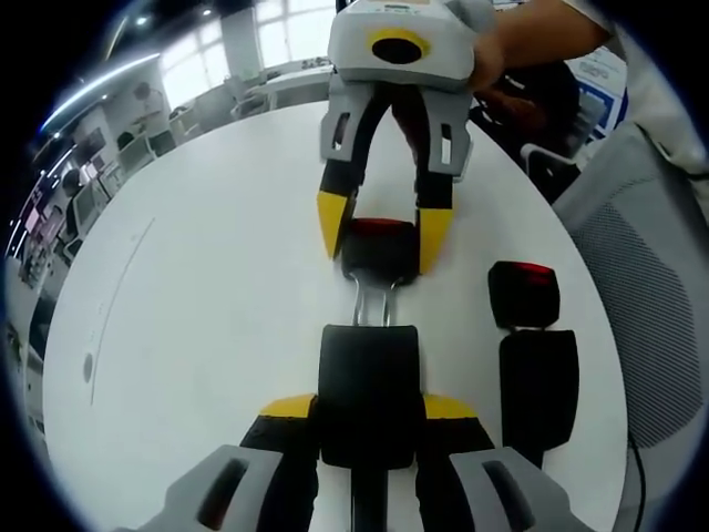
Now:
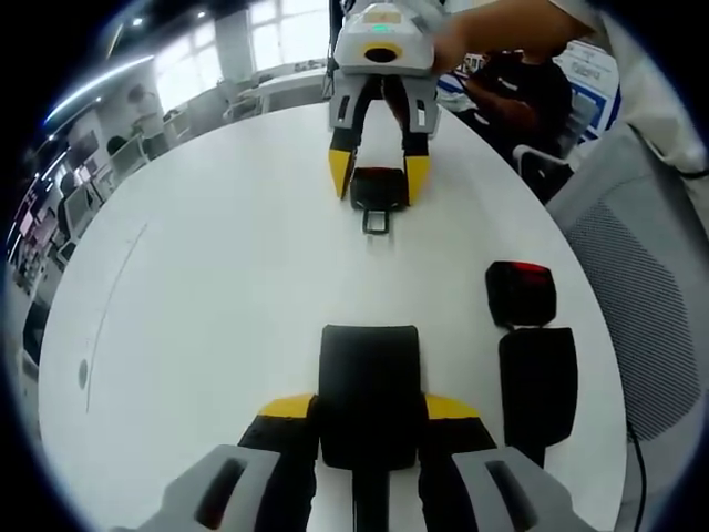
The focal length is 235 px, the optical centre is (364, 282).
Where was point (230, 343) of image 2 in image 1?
[234, 340]
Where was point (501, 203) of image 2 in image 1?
[506, 203]
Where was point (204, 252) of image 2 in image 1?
[209, 249]
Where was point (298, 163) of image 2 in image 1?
[304, 161]
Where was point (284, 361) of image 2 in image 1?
[285, 359]
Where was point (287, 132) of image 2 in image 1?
[293, 130]
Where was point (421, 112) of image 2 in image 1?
moved
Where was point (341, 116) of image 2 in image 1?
moved
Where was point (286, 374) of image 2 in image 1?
[287, 371]
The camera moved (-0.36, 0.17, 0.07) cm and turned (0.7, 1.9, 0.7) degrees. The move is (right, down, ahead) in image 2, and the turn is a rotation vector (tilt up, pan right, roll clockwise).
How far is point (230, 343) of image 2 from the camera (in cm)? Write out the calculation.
Match in image 1: (234, 340)
Lens distortion: too large to triangulate
Depth by eye ~ 14.3 cm
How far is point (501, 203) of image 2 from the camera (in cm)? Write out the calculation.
Match in image 1: (506, 203)
Lens distortion: too large to triangulate
Depth by eye ~ 22.0 cm
